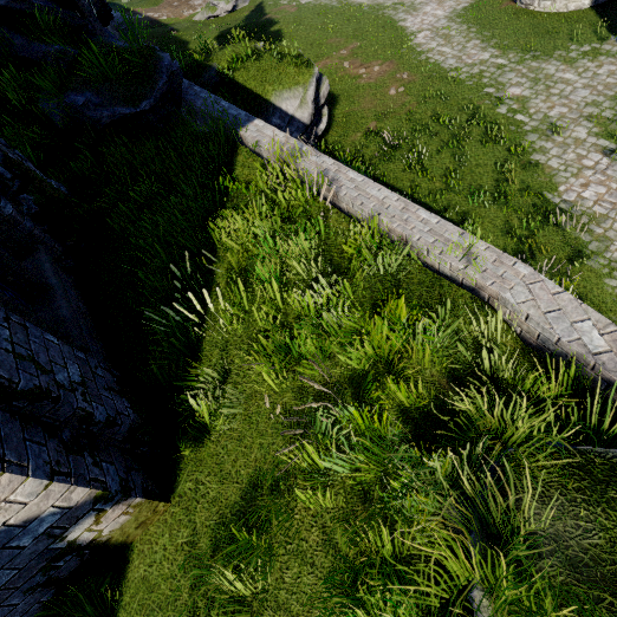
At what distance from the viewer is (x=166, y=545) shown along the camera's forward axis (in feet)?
12.5

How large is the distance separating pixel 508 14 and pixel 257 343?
66.7 feet

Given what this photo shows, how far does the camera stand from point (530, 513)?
9.54 feet

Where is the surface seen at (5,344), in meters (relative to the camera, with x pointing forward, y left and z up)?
(2.96, 2.30, -0.26)

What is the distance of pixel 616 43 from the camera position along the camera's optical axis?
13.1 m

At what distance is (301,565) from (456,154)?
12.8m

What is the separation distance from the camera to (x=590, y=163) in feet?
35.2

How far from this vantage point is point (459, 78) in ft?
48.0

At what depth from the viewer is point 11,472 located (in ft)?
8.21

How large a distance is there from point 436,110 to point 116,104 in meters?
11.5

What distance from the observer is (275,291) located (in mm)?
4735

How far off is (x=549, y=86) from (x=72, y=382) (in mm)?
16753

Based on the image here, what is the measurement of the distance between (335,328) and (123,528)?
275 centimetres

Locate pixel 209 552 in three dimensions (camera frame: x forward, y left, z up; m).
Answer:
(3.71, 0.91, -2.25)

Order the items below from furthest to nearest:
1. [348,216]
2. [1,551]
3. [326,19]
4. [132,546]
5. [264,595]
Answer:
[326,19] > [348,216] > [132,546] > [264,595] > [1,551]

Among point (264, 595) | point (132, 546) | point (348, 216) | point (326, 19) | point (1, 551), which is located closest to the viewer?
point (1, 551)

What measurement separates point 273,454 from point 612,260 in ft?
31.6

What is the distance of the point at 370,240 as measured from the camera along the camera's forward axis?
511 centimetres

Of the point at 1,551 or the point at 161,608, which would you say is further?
the point at 161,608

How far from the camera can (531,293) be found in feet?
13.6

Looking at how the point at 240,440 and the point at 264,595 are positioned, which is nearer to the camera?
the point at 264,595

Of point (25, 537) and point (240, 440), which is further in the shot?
point (240, 440)

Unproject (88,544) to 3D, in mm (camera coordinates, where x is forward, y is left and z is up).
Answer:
(3437, 1883, -2005)
